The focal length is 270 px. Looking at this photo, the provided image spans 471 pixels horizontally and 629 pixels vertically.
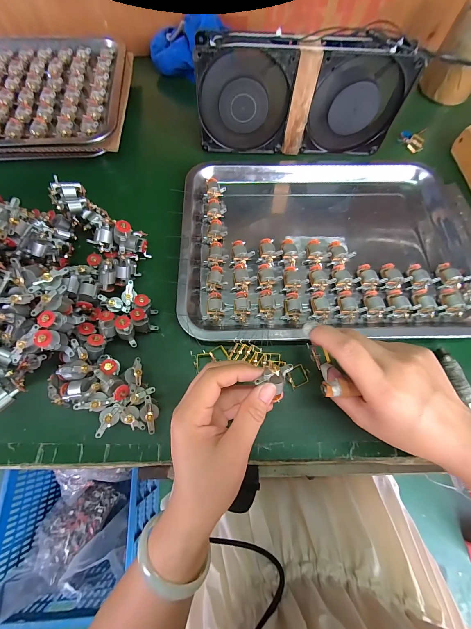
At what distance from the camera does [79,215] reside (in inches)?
12.53

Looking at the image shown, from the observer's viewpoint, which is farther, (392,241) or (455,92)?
(455,92)

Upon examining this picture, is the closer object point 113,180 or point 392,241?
point 392,241

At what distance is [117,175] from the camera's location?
42.7 centimetres

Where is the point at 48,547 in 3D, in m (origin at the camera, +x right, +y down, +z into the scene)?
(-0.488, 0.608, 0.693)

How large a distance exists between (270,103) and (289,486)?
558mm

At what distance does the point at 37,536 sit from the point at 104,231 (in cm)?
92.9

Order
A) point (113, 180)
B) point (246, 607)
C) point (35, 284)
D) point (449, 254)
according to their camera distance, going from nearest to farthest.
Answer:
1. point (35, 284)
2. point (246, 607)
3. point (449, 254)
4. point (113, 180)

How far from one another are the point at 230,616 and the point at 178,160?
60.8 centimetres

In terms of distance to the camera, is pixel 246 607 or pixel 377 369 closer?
pixel 377 369

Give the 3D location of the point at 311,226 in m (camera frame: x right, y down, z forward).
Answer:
(0.170, -0.197, 0.592)

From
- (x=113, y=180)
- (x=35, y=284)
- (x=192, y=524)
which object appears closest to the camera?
(x=192, y=524)

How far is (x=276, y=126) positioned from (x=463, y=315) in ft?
1.11

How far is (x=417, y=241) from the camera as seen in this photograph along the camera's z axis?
13.63 inches

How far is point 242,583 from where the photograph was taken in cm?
31.2

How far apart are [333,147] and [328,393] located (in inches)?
14.99

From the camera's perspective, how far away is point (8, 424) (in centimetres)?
25.5

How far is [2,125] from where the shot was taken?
36.3cm

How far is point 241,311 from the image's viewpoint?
29.0 centimetres

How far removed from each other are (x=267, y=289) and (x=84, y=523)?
905mm

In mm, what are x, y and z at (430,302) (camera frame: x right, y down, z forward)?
(216, -13, 295)

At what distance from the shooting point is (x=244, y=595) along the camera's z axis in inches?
11.77

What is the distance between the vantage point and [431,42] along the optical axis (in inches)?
20.06
